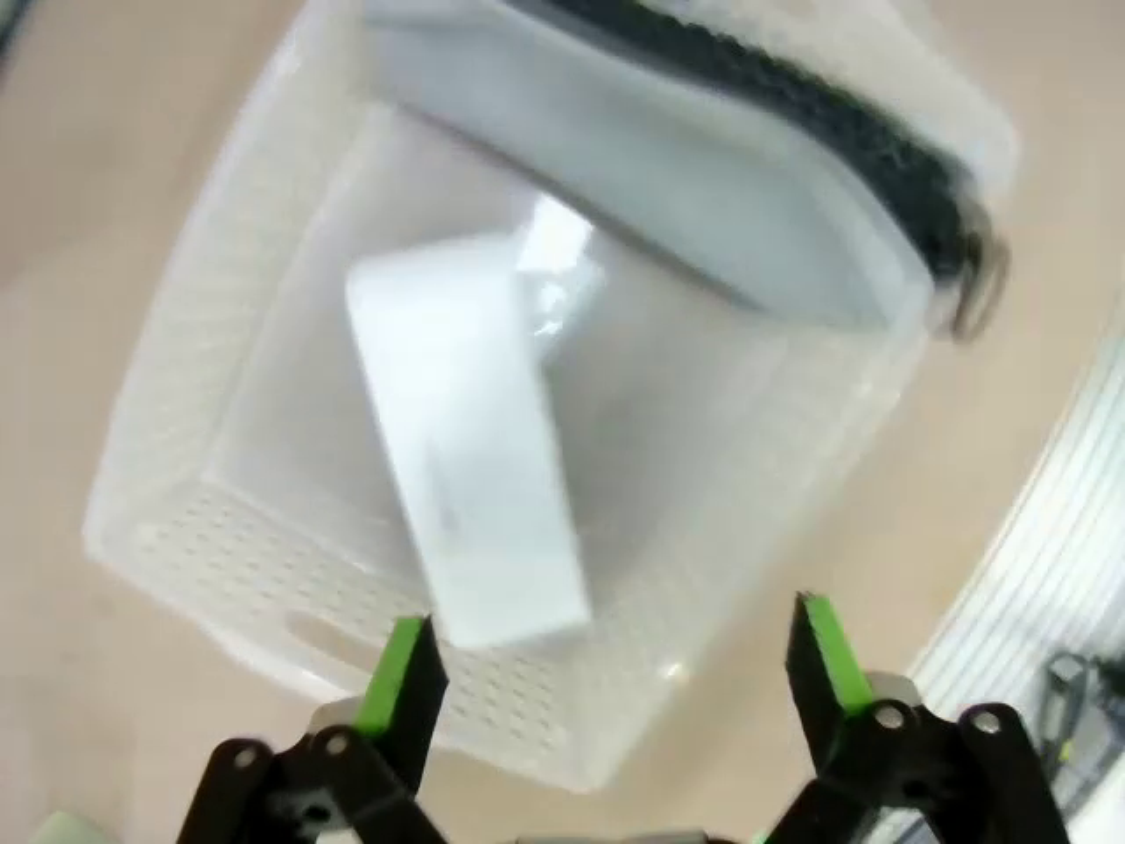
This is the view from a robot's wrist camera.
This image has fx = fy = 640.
the white box est. width: 5 centimeters
measured depth of the basket: 23 centimeters
dist the basket at (210, 526) to the white box at (475, 440): 13 centimeters
the white box depth value: 19 centimeters
range to the pouch: 17 centimeters
